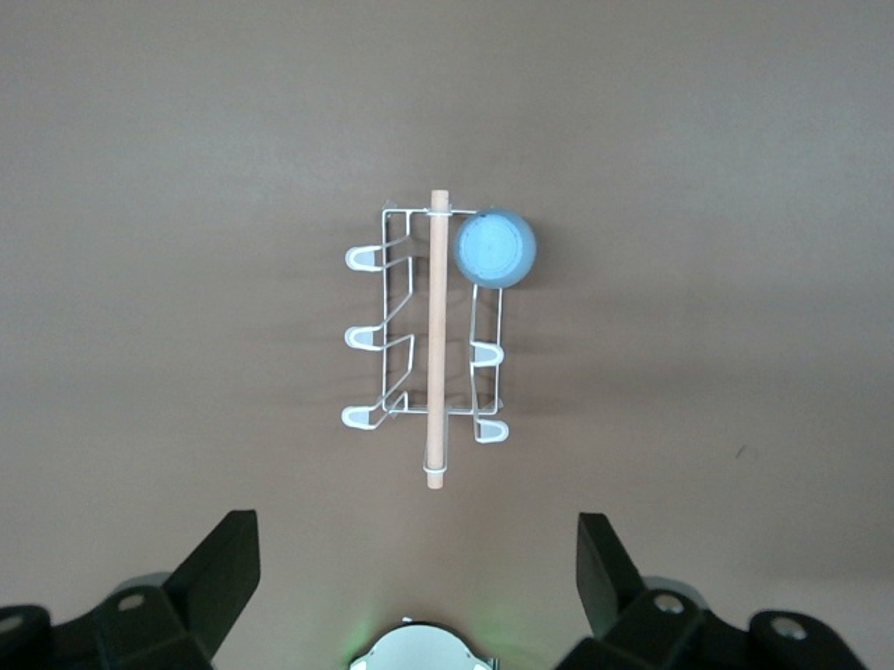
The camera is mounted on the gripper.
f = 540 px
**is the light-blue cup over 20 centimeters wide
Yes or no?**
no

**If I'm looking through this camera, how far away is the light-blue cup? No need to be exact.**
The camera is 44 centimeters from the light-blue cup.

